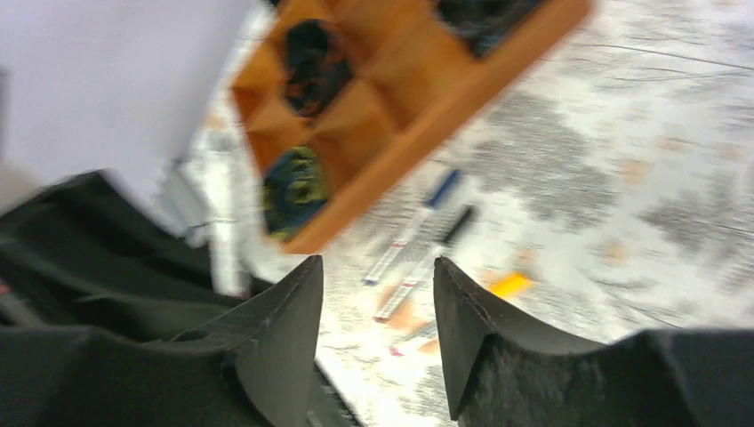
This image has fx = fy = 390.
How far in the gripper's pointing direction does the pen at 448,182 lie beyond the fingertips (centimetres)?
Roughly 16.1 cm.

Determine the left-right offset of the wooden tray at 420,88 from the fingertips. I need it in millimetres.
39 mm to the right or so.

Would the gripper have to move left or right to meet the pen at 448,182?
Should be right.

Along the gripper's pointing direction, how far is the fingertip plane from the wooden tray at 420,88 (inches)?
10.1 in or so.

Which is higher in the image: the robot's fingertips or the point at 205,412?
In the image, the robot's fingertips appear higher than the point at 205,412.

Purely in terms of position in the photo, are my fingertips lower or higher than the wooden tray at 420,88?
In the photo, the fingertips appear lower than the wooden tray at 420,88.

